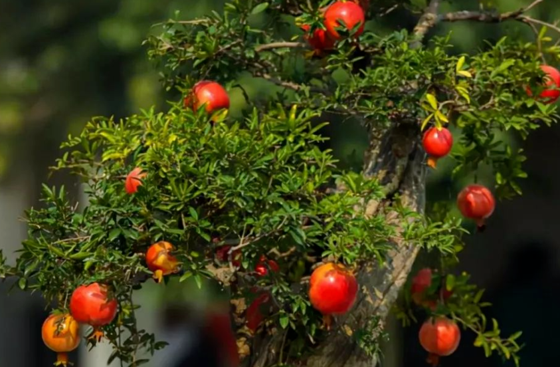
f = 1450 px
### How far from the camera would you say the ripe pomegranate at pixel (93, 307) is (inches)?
54.5 inches

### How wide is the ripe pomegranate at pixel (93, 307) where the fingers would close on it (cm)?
4.1 centimeters

